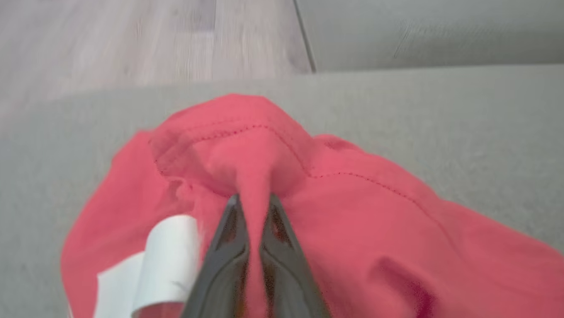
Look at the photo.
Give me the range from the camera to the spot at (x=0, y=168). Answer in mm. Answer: 211 millimeters
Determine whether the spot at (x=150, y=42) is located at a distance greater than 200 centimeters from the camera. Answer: Nope
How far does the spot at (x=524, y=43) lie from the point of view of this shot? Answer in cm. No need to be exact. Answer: 47 centimeters
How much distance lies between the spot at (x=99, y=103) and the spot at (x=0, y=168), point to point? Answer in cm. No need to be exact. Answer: 9 centimeters
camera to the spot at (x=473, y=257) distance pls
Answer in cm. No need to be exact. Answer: 16 centimeters
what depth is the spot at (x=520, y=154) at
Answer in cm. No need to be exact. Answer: 24 centimeters
